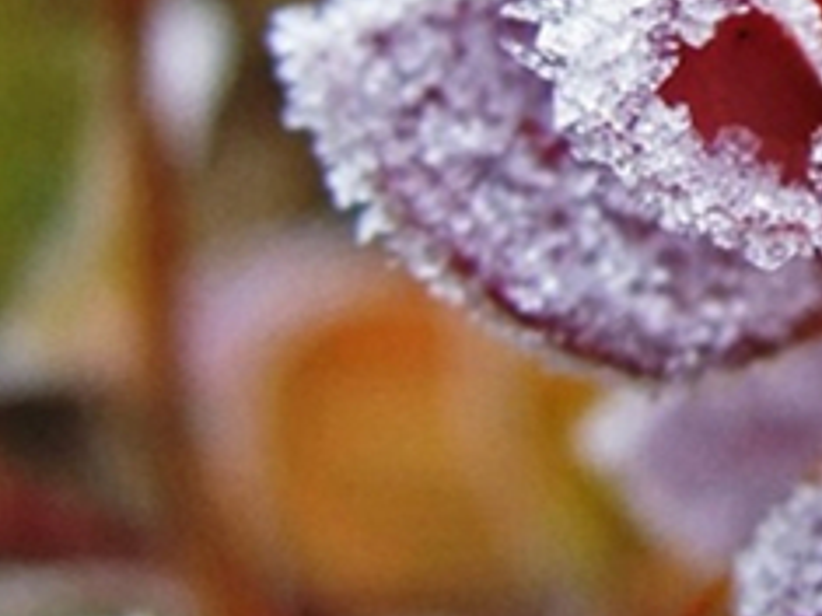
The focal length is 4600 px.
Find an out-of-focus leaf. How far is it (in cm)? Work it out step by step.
Pixel: (386, 435)
Endpoints: (201, 295), (578, 579)
Span in pixels = √((578 − 201)² + (579 − 295)²) = 472 px
Real span ≈ 1.4 cm
Depth = focal length × real span ÷ span in pixels = 4600 × 1.4 ÷ 472 = 13.6 cm
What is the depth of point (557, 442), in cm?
13.3
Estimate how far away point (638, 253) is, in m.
0.082
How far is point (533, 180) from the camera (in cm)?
8.2
